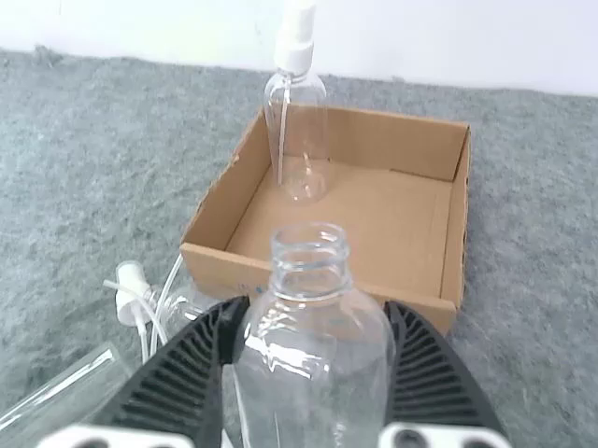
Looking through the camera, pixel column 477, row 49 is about 40.9 cm away.
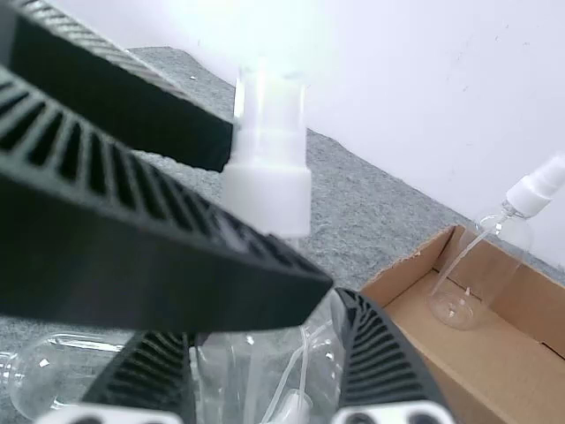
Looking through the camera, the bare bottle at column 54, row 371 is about 21.9 cm away.
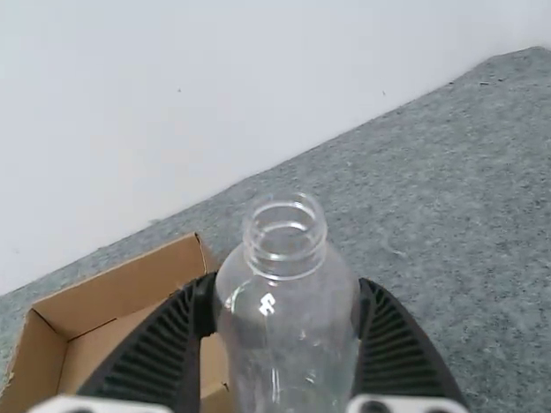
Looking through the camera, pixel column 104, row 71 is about 40.0 cm away.
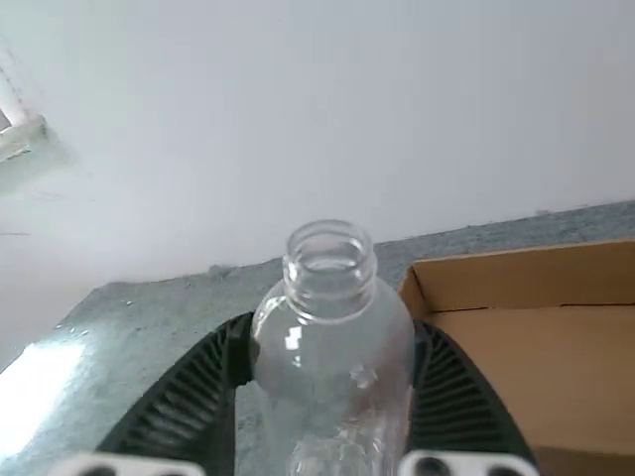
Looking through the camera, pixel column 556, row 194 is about 44.0 cm away.
